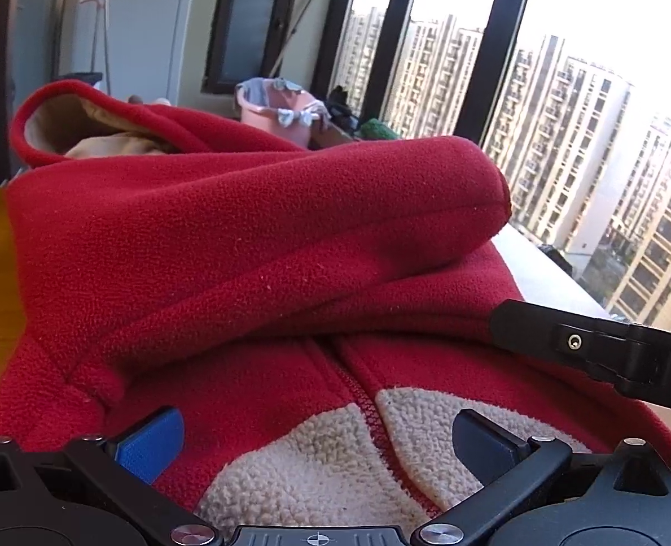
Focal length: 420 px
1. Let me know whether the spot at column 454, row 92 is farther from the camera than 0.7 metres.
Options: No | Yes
Yes
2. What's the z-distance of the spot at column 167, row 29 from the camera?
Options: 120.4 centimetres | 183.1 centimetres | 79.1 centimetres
183.1 centimetres
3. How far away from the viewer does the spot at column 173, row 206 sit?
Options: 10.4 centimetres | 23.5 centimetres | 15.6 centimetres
15.6 centimetres
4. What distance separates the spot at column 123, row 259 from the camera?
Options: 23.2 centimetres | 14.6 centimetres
14.6 centimetres
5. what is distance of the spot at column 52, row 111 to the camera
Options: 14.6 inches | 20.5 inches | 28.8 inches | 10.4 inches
10.4 inches
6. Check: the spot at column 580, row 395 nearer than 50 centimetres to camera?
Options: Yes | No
Yes
